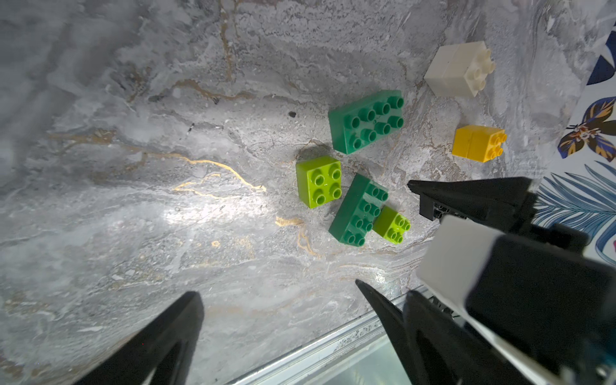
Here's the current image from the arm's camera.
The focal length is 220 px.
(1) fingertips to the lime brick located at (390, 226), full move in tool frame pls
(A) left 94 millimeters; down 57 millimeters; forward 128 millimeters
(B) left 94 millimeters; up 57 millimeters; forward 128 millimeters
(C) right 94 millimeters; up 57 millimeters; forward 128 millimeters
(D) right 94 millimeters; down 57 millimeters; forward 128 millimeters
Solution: (D) right 94 millimeters; down 57 millimeters; forward 128 millimeters
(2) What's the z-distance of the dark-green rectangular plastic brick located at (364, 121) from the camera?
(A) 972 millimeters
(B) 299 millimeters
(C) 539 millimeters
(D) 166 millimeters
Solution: (D) 166 millimeters
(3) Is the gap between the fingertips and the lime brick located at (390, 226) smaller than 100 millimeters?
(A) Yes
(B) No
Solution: (B) No
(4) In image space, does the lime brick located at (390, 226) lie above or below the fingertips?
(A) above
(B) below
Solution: (A) above
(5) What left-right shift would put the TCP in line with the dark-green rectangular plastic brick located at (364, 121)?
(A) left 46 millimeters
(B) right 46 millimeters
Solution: (B) right 46 millimeters
